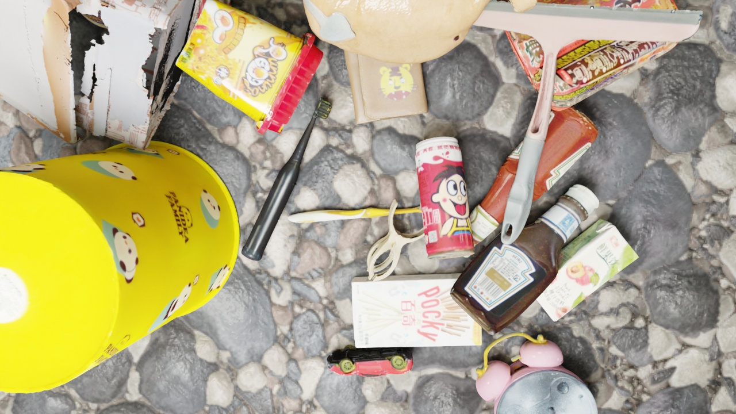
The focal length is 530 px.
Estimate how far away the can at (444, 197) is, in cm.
60.0
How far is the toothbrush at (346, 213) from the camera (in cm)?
64.0
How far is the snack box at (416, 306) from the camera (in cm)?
64.9
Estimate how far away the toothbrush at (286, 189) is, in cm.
63.7
